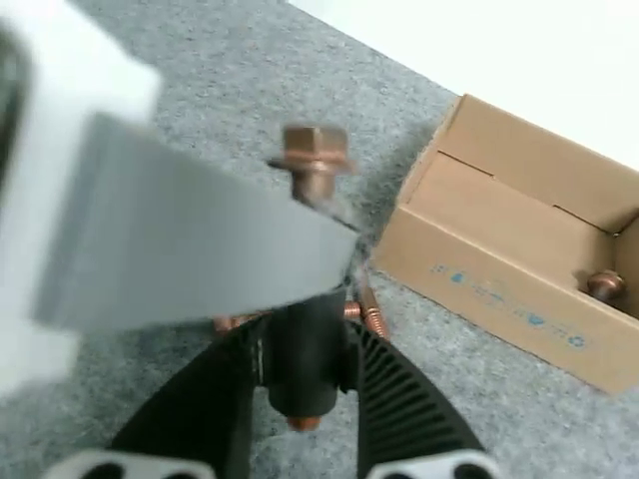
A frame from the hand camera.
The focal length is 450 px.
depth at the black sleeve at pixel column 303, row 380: 10.5 cm
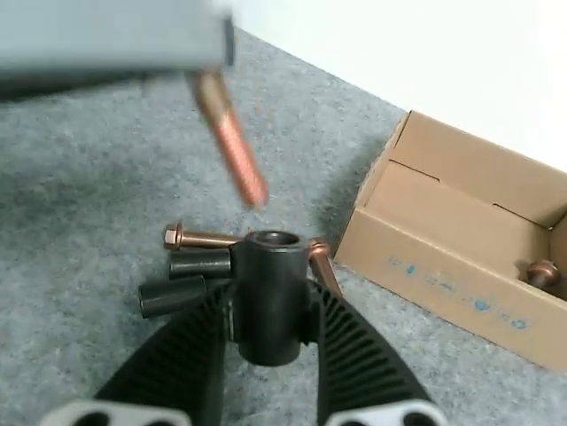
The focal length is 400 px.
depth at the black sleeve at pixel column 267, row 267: 10.3 cm
